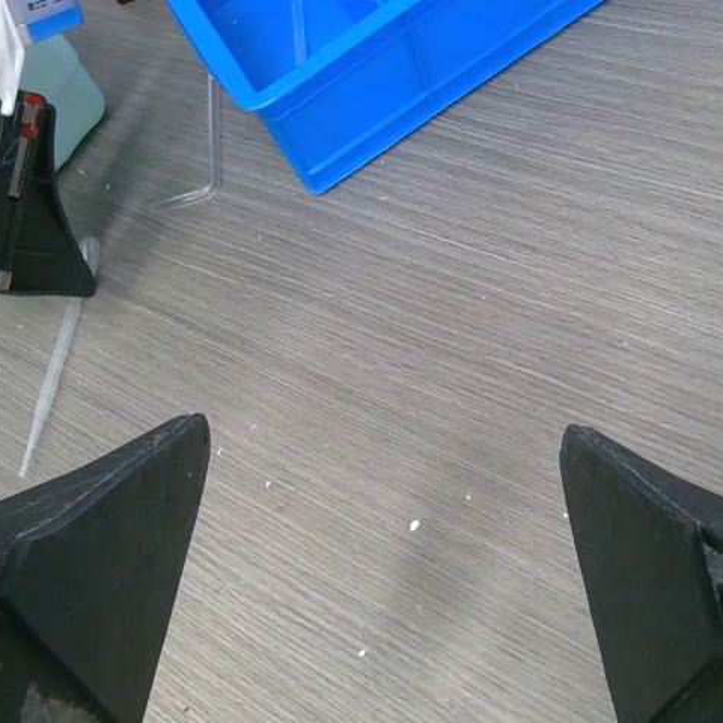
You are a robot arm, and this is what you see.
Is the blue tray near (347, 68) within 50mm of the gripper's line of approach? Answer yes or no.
yes
